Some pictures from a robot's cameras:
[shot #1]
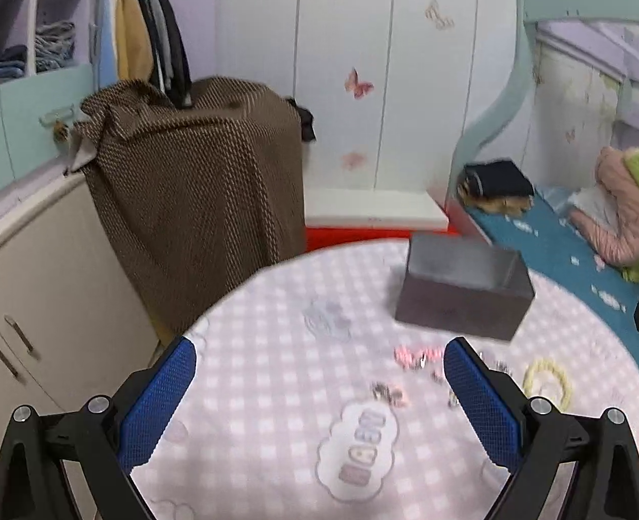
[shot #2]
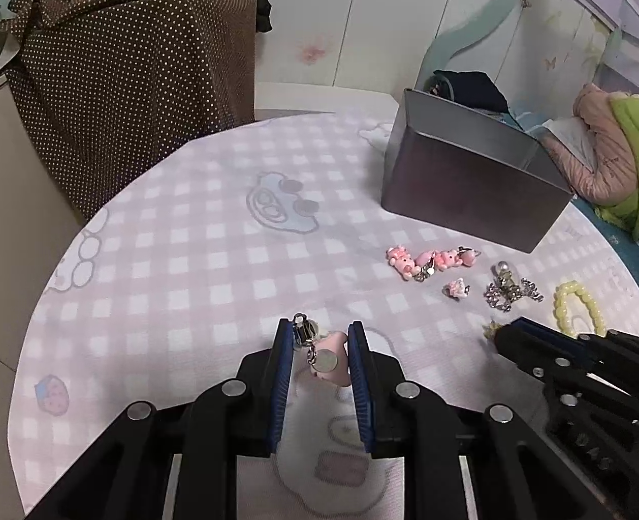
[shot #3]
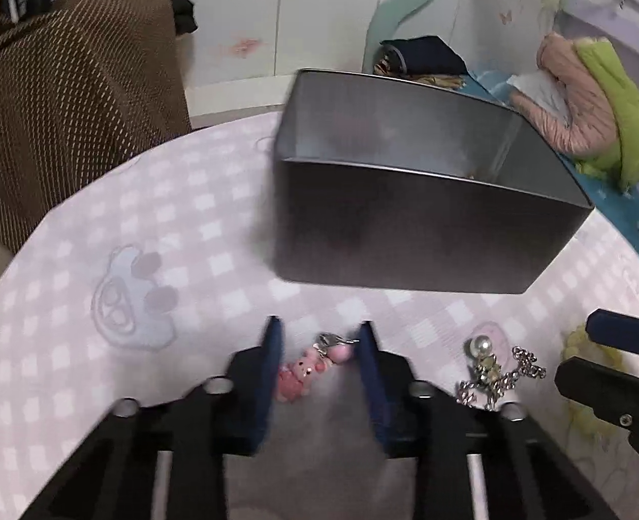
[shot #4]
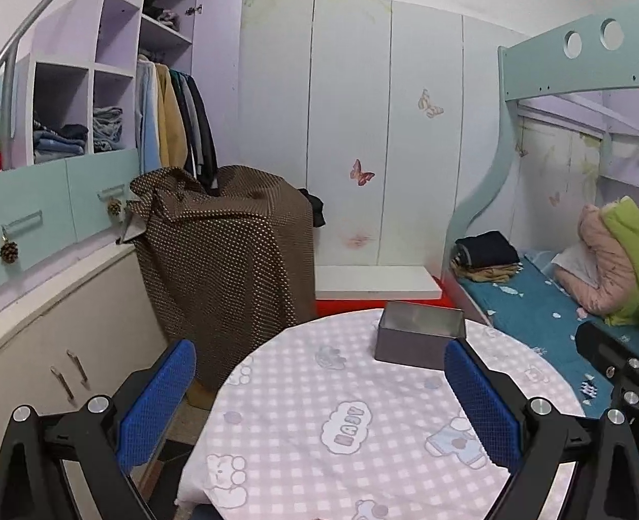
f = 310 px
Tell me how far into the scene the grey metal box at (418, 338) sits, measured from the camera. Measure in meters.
0.46 m

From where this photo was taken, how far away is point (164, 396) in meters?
0.08 m

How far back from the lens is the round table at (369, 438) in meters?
0.35 m

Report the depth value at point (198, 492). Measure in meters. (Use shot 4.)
0.26 m

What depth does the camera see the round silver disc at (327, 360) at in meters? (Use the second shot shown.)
0.12 m

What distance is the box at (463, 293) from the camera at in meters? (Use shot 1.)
0.28 m

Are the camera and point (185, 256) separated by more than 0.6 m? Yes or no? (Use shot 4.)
yes

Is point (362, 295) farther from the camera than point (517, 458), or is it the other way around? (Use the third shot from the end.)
point (362, 295)

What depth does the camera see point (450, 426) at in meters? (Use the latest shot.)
0.35 m

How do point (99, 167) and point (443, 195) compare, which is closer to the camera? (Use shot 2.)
point (443, 195)

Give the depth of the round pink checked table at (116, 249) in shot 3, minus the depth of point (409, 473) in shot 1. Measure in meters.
-0.04 m

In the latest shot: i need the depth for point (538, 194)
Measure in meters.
1.48 m

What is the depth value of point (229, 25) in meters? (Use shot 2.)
0.53 m

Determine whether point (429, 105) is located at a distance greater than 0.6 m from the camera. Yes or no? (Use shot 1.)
yes

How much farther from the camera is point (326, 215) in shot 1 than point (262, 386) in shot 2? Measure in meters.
1.14 m

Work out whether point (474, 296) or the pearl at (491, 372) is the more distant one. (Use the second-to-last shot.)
point (474, 296)

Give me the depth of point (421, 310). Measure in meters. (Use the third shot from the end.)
0.18 m

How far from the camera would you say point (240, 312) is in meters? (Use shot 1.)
0.34 m

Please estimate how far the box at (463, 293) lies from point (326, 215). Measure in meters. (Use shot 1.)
0.97 m

